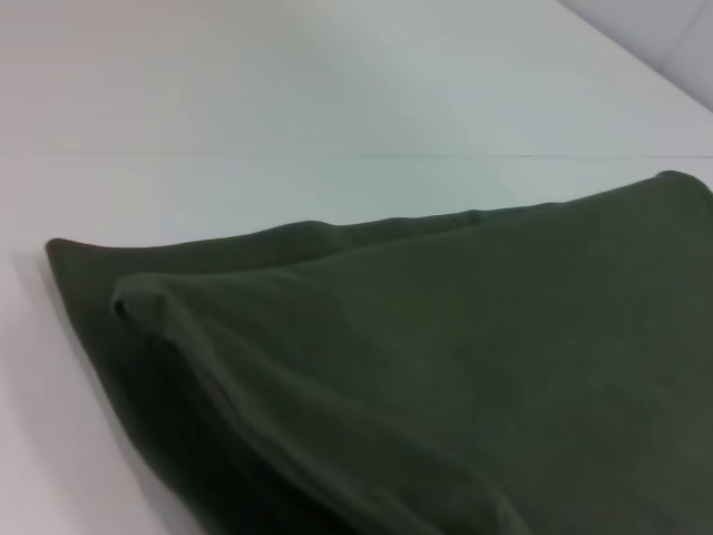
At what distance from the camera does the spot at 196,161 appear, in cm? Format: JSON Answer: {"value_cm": 38.8}
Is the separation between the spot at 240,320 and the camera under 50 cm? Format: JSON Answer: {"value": true}
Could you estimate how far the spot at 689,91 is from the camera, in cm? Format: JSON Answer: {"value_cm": 90.5}
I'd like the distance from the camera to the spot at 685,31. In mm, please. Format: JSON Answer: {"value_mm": 903}
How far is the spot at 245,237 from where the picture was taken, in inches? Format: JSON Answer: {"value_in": 13.7}
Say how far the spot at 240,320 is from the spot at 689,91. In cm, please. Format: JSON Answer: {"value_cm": 82.8}
